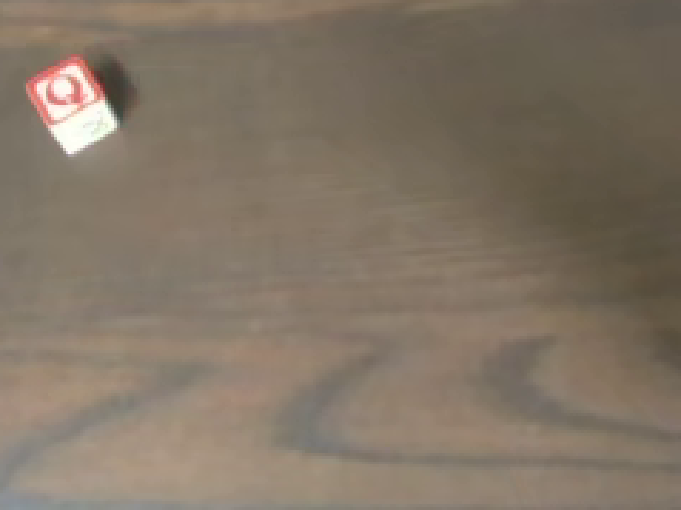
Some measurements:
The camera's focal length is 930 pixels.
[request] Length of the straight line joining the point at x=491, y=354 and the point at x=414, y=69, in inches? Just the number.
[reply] 6.0
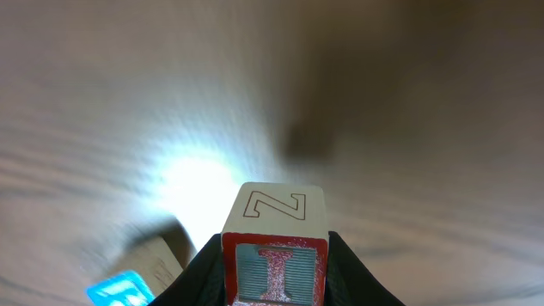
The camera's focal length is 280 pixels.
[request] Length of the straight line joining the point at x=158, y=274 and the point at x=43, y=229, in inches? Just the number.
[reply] 3.2
